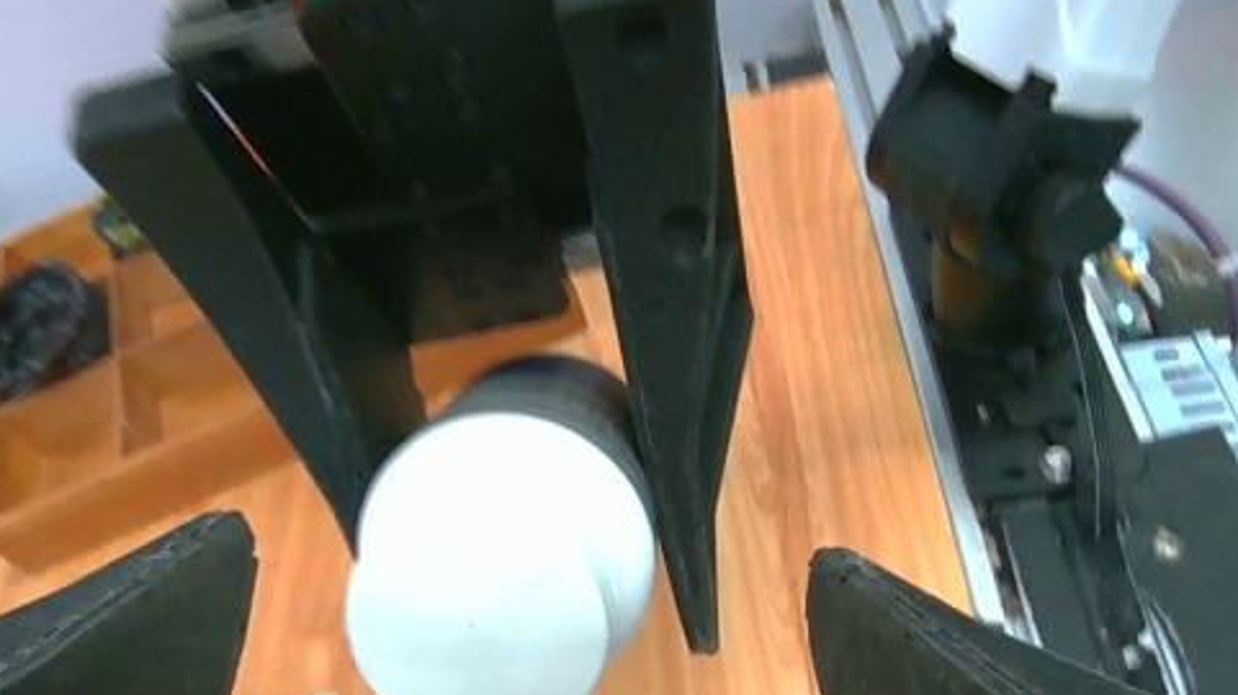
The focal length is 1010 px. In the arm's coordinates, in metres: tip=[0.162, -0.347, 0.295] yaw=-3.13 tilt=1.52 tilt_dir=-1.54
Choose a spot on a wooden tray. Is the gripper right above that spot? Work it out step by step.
Wooden tray: pixel (181, 441)
Going straight down, the gripper lands at: (510, 556)
Offset right in the image ~ -0.264 m
Offset up in the image ~ 0.234 m
Image right, in the arm's axes = (cos(yaw), sin(yaw)) = (cos(-3.13), sin(-3.13)) = (-1.000, -0.012)
Image up, in the arm's axes = (-sin(yaw), cos(yaw)) = (0.012, -1.000)
Move = offset right * image right + offset up * image up = -0.264 * (-1.000, -0.012) + 0.234 * (0.012, -1.000) = (0.267, -0.231) m
Goal = tip + move = (0.162, -0.347) + (0.267, -0.231) = (0.429, -0.578) m
Distance to move = sqrt(0.267**2 + (-0.231)**2) = 0.353 m
Lined up (within 0.02 m)? 0.353 >= 0.02, so no
